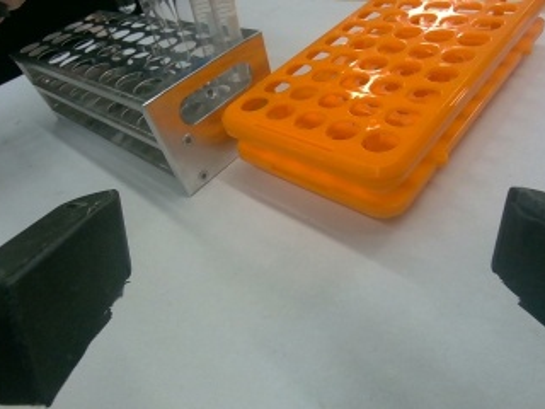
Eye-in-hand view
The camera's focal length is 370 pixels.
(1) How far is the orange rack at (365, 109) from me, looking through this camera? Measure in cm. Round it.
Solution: about 21 cm
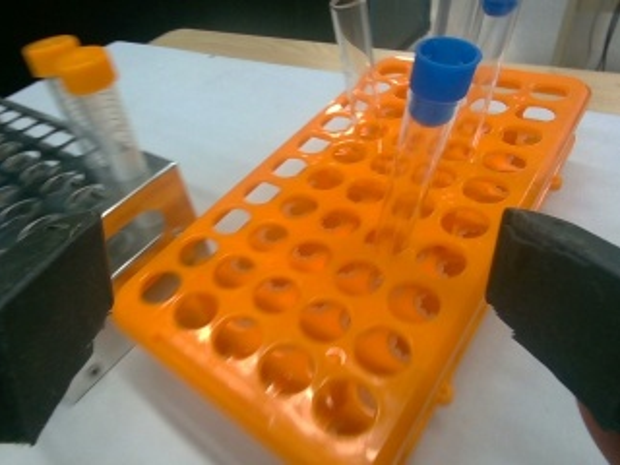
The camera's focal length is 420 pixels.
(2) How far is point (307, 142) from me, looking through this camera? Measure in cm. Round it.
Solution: about 24 cm
